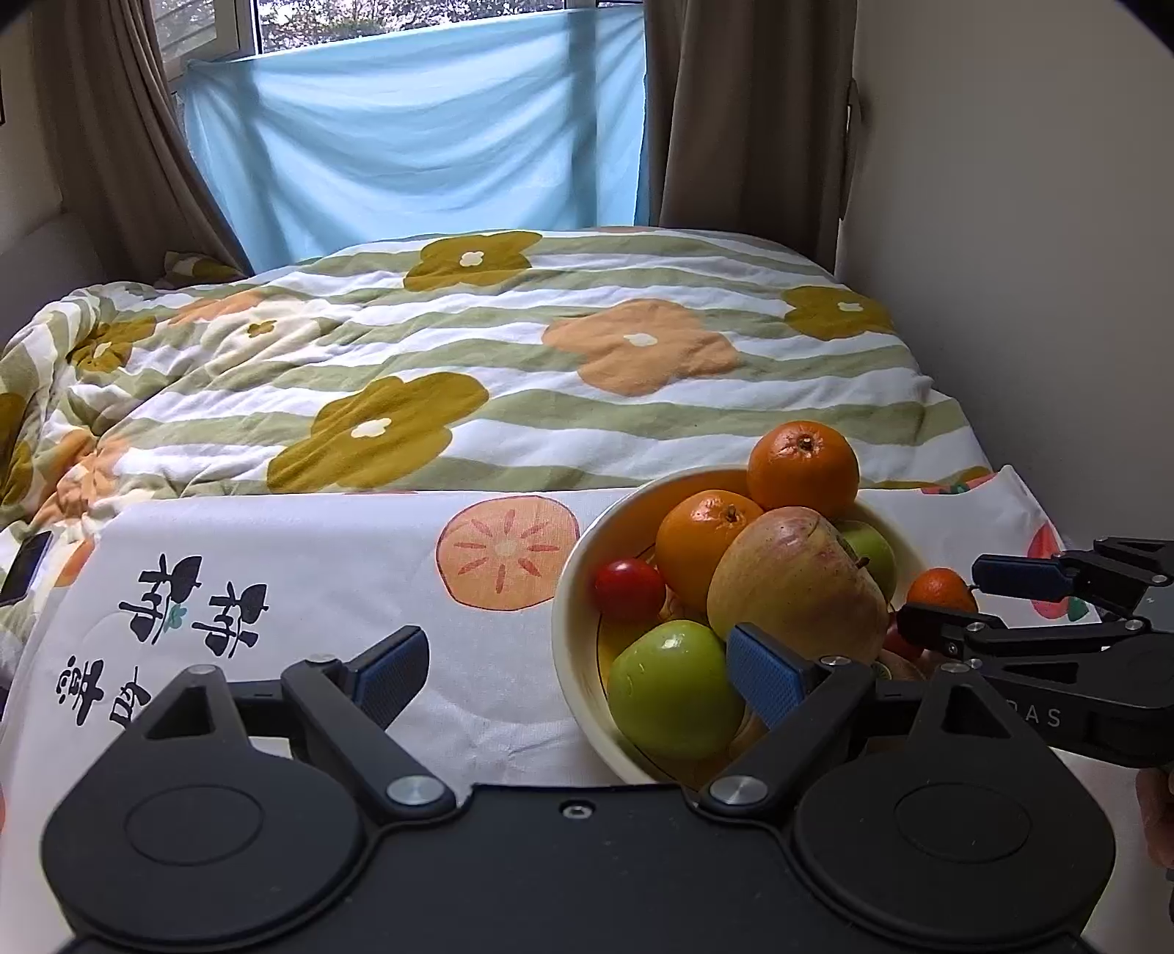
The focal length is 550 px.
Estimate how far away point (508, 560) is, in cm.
30.0
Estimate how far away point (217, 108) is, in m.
0.97
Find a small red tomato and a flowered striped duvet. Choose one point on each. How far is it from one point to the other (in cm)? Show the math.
Small red tomato: at (629, 588), depth: about 25.0 cm
Flowered striped duvet: at (609, 356), depth: about 77.0 cm
Difference in the image plane: about 25.8 cm
Depth difference = 77.0 - 25.0 = 52.0 cm
Distance = sqrt(difference in the image plane^2 + depth difference^2) = sqrt(25.8^2 + 52.0^2) = 58.0 cm
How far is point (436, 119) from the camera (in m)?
1.14
